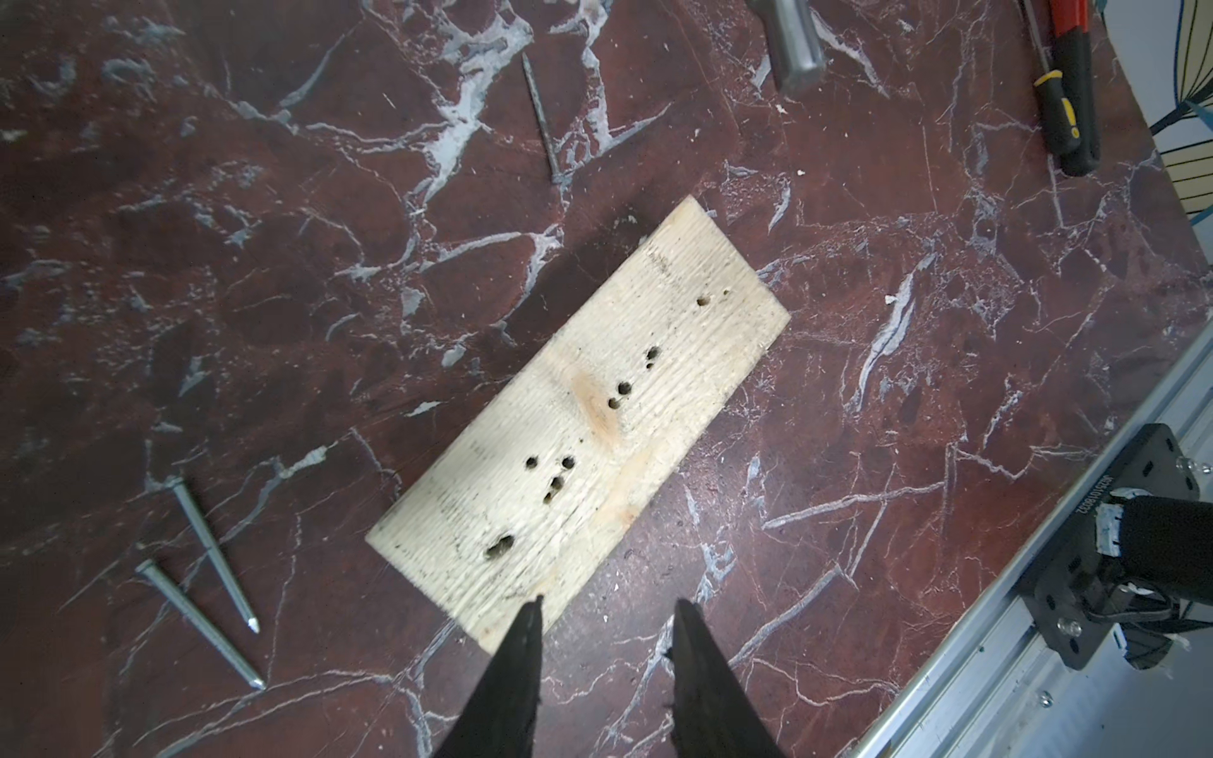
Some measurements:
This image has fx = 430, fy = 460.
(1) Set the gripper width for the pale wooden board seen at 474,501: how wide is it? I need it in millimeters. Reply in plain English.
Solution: Roughly 78 mm.
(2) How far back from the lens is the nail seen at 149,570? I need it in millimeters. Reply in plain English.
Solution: I'd say 171 mm.
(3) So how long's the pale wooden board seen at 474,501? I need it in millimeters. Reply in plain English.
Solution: It's about 199 mm long.
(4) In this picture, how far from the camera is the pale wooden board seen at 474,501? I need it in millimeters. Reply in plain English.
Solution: 173 mm, roughly.
